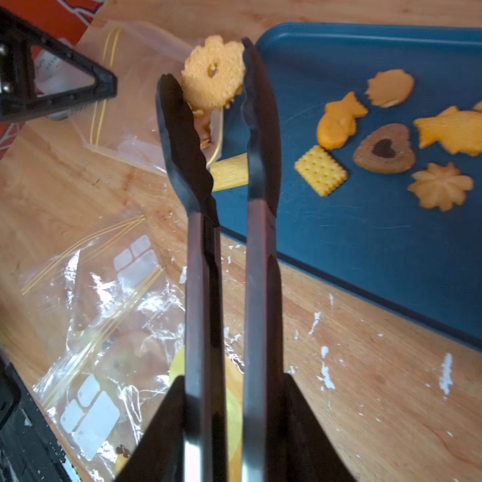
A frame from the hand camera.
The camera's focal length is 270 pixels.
Input: Taking rightward in the camera view as positive, is the sideways position of the cookie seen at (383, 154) minus that of the gripper negative or positive?
Output: positive
Input: Suppose a half-photo thumbnail must exclude the cookie. Which half, left or right, should it show?
Output: left
